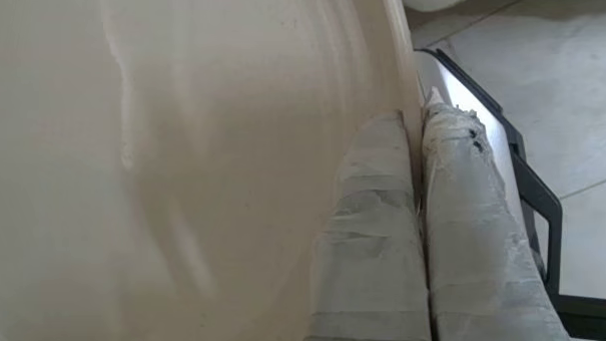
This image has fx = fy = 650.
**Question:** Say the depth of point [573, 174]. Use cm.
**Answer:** 103.1 centimetres

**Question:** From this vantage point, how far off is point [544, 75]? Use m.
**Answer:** 1.034 metres

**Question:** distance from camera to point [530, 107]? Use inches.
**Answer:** 41.3 inches

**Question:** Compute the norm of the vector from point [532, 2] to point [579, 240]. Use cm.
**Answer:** 40.3 centimetres

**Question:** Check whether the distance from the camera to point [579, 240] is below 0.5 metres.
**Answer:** No

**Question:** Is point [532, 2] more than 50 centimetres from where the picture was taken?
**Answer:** Yes

